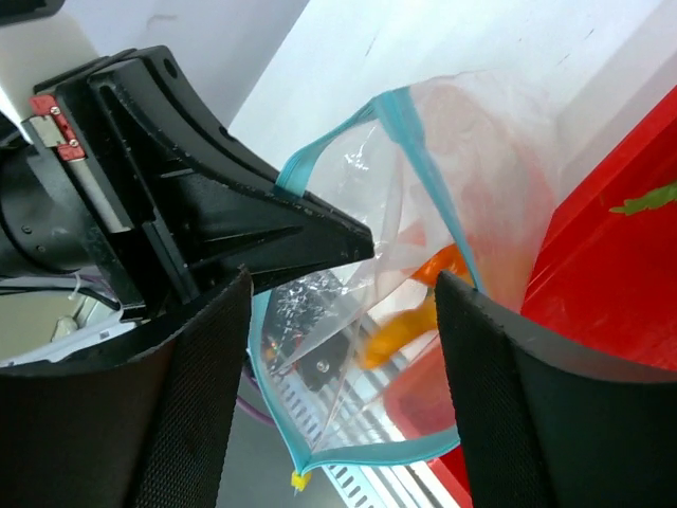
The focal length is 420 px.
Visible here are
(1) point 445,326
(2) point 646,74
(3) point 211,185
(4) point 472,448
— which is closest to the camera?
(4) point 472,448

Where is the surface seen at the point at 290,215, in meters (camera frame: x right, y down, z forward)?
(-0.023, -0.010, 0.173)

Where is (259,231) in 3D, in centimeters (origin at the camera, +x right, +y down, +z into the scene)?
(-3.6, -0.3, 17.5)

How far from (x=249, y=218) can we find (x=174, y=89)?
6.1 centimetres

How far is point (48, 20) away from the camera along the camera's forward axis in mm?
138

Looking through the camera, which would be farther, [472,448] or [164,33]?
[164,33]

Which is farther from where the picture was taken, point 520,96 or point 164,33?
point 164,33

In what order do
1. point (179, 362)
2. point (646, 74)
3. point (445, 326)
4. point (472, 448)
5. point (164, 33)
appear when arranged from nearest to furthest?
1. point (179, 362)
2. point (472, 448)
3. point (445, 326)
4. point (646, 74)
5. point (164, 33)

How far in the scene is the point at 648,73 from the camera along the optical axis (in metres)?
0.348

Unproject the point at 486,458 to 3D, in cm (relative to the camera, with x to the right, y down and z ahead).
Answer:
(3.5, 5.5, 9.8)

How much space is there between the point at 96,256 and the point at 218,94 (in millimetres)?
484

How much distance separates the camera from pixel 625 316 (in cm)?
31.8

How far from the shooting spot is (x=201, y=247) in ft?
0.583

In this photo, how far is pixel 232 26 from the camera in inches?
21.27

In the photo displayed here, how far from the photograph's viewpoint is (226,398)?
0.117 meters

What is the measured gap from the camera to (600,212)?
1.003ft

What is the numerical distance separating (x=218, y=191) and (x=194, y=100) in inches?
1.85

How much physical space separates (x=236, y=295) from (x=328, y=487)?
39.8cm

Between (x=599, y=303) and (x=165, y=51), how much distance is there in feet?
1.150

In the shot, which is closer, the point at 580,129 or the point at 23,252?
the point at 23,252

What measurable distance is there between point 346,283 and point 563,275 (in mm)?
229

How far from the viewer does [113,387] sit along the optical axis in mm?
65

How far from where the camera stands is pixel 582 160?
1.192ft
